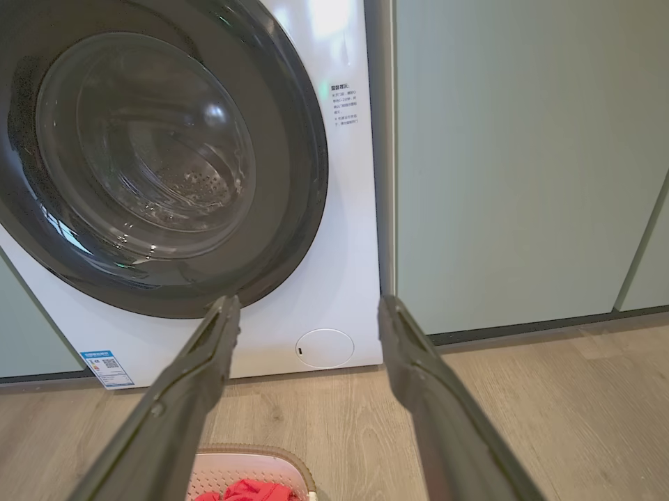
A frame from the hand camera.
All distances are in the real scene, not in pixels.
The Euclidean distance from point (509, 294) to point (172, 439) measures 68 cm.
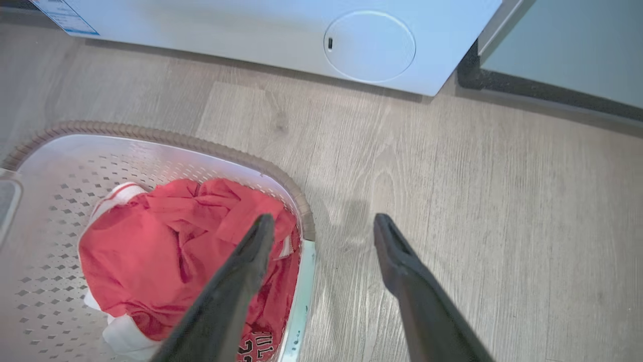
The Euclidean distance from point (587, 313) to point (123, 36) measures 79 cm.
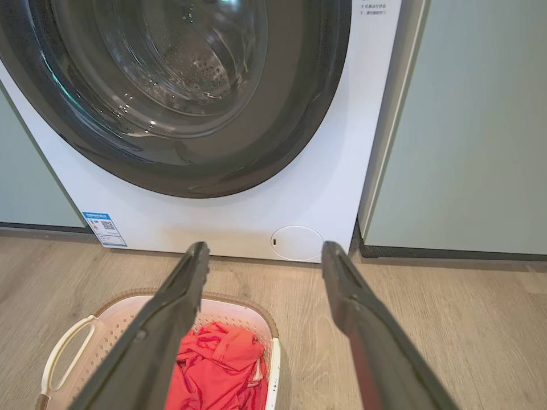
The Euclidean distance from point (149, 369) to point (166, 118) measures 45 cm.
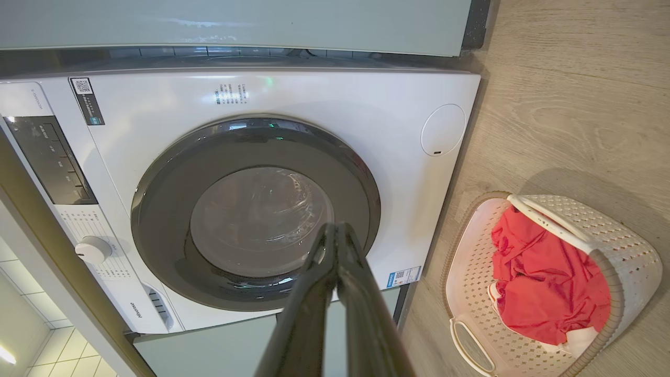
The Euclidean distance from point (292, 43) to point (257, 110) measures 12 cm.
